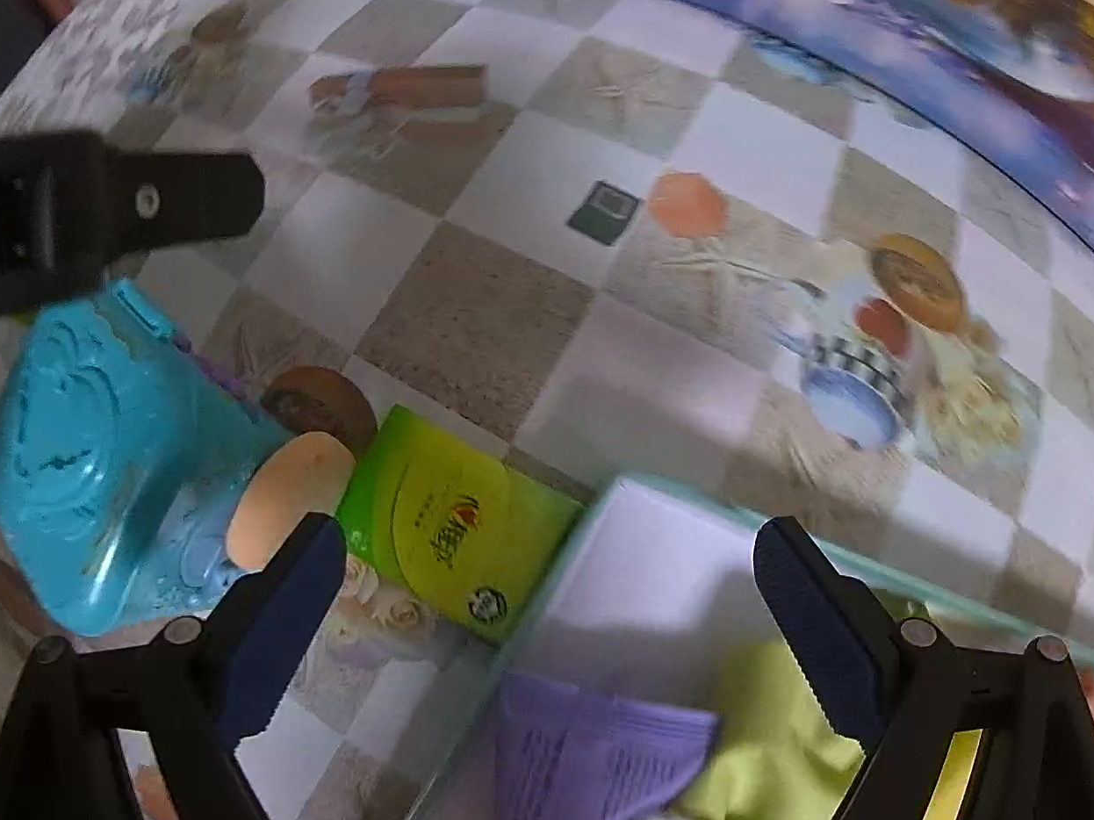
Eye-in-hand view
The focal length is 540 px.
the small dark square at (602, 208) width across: 2.1 centimeters
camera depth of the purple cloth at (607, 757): 11.6 centimeters
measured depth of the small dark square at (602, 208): 19.8 centimeters
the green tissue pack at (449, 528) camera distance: 14.5 centimeters
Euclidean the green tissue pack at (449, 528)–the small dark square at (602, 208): 12.8 centimeters
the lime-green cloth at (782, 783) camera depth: 10.5 centimeters
